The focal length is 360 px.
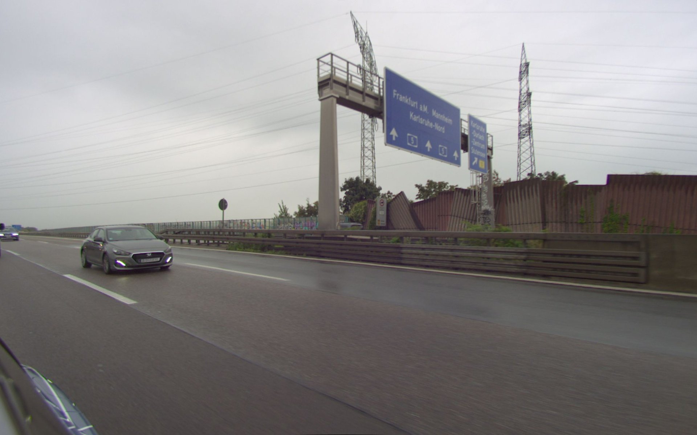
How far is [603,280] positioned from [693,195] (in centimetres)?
2171

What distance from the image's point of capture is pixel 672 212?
77.0 ft

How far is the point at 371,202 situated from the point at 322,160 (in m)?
25.0

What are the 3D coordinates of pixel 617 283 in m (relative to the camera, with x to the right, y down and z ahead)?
(6.22, 1.48, 8.20)

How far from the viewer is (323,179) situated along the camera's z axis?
55.2 feet

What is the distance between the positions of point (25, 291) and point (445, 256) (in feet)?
36.9

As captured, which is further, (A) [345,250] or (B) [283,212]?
(B) [283,212]

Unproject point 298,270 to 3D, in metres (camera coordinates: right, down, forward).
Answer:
(-1.37, 1.63, 11.13)

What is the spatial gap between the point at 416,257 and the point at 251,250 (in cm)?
984

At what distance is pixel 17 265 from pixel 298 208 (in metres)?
45.9

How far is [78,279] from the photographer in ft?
33.0

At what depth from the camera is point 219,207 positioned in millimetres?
23954

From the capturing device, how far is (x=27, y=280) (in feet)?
32.9

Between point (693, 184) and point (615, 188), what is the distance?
3.99m

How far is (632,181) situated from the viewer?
24967 millimetres

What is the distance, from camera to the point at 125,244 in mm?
12657

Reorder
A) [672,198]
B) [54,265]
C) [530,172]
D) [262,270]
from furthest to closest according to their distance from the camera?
[530,172] > [672,198] > [54,265] > [262,270]

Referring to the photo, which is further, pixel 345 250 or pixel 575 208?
pixel 575 208

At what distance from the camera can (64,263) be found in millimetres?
14644

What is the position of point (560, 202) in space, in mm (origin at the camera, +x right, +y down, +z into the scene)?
(16834, -1038, 28046)

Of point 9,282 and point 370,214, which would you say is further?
point 370,214

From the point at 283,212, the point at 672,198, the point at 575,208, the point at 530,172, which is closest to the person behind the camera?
the point at 672,198

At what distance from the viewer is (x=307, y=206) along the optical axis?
188 feet
